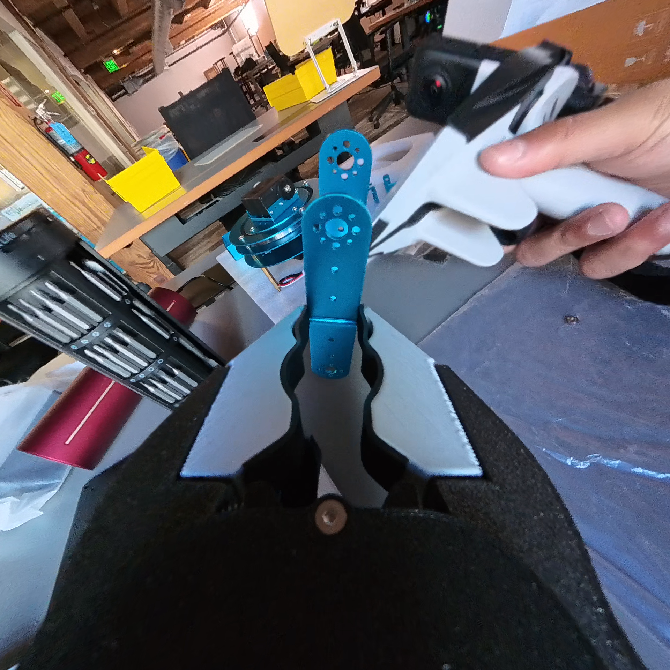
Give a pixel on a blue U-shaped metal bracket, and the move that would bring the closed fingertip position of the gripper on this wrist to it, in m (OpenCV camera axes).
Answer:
(337,253), offset (0.001, -0.017, -0.045)

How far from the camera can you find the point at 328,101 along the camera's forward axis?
1.00m

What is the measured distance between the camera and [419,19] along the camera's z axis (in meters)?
3.68

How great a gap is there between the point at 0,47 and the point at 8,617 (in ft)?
19.62

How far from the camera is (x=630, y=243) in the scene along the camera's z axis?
0.14m

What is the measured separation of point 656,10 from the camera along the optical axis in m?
0.27

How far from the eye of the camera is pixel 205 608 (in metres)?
0.04

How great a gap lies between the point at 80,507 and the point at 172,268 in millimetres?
1310

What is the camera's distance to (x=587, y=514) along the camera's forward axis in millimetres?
127

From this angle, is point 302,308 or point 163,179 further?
point 163,179

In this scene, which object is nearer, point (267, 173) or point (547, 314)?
point (547, 314)

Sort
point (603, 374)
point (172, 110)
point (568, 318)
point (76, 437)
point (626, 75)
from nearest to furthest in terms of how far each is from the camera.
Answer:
1. point (603, 374)
2. point (568, 318)
3. point (76, 437)
4. point (626, 75)
5. point (172, 110)

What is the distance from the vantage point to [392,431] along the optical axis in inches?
2.84

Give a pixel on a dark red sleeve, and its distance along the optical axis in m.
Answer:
(83, 417), 0.257 m

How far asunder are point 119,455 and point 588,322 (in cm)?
40.2

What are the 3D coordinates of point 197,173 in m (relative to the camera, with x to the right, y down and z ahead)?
(-0.554, -0.650, 1.132)

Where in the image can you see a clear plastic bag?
(580, 399)

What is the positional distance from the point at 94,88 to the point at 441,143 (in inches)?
293.69

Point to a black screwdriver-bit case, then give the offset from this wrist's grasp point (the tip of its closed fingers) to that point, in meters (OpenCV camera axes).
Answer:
(90, 326), offset (-0.131, 0.010, -0.002)

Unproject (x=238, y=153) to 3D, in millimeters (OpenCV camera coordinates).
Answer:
(-366, -691, 1067)

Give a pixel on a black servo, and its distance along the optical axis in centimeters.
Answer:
[261,200], 27.1 centimeters

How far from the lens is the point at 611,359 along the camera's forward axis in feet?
0.53
